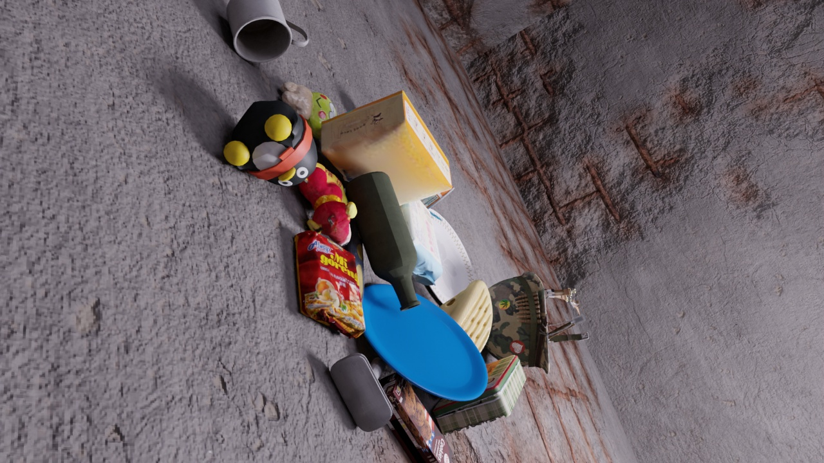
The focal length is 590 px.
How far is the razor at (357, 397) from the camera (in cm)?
72.7
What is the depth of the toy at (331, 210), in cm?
82.9
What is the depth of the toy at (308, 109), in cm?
95.0
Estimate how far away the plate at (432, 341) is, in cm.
85.1
